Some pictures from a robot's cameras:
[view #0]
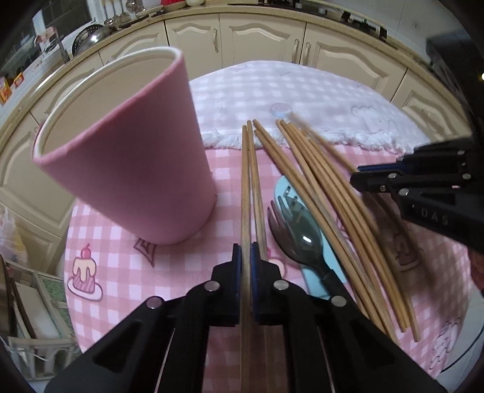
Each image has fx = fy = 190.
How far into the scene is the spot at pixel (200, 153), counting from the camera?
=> About 10 cm from the camera.
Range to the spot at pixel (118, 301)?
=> Its depth is about 11 cm.
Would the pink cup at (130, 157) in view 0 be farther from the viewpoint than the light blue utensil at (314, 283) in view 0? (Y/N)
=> N
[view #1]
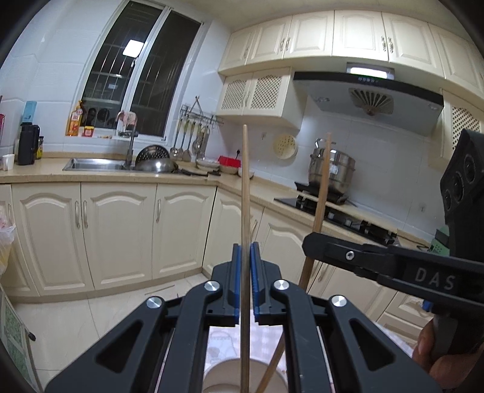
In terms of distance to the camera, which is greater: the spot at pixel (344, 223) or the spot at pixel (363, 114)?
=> The spot at pixel (363, 114), it's more distant.
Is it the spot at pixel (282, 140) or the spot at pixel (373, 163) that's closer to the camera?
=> Should be the spot at pixel (373, 163).
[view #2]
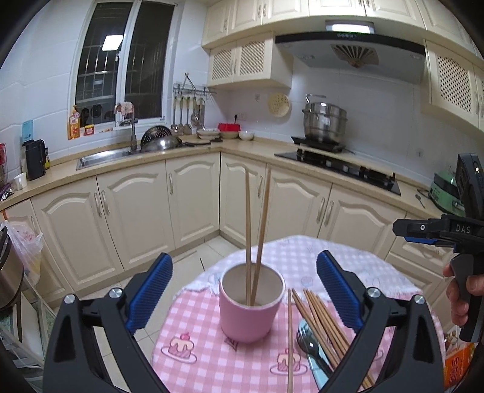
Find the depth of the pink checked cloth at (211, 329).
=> Around 24 cm.
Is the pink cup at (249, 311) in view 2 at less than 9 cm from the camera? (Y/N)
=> N
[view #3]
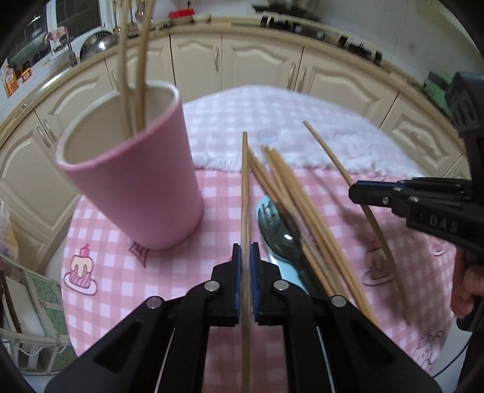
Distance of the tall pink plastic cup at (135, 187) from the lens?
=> I'd estimate 8 cm.
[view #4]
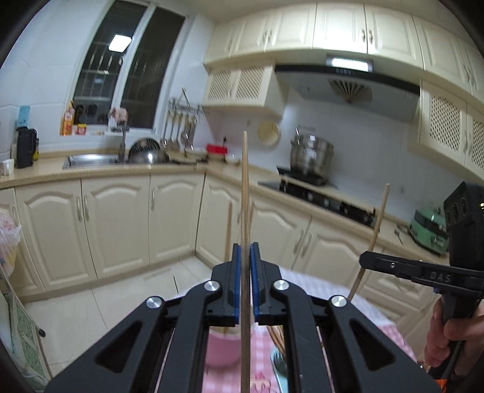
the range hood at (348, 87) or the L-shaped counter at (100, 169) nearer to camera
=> The L-shaped counter.
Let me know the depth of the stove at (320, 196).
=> The camera is 96 cm from the stove at (320, 196).
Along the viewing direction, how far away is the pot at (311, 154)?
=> Maybe 104 cm.
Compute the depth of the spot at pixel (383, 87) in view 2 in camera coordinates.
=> Somewhere near 85 cm.
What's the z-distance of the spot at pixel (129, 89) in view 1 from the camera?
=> Its depth is about 108 cm.
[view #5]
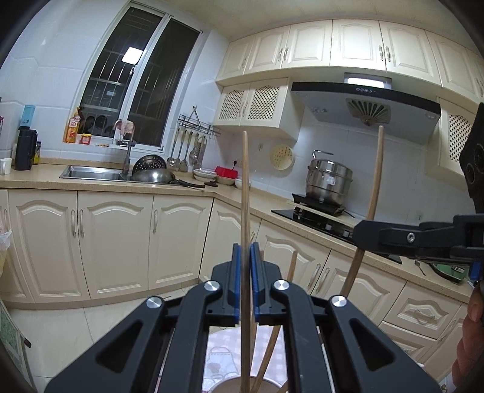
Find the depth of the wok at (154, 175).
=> 105 cm or so.
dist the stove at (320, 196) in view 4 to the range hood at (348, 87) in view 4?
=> Around 73 cm.
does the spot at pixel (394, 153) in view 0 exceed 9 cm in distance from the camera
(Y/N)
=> Y
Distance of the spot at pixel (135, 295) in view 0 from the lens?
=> It's about 11 cm away.
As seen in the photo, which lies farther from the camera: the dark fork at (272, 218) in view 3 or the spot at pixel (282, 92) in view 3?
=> The spot at pixel (282, 92) in view 3, it's more distant.
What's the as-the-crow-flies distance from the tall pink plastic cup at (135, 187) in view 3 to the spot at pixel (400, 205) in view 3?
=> About 16 cm apart.
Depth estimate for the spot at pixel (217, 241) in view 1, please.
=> Somewhere near 128 cm.
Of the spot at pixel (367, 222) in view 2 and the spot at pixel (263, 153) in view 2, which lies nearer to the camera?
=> It's the spot at pixel (367, 222) in view 2.
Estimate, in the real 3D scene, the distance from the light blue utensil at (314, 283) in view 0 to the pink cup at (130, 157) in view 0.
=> Around 13 cm, point to point.
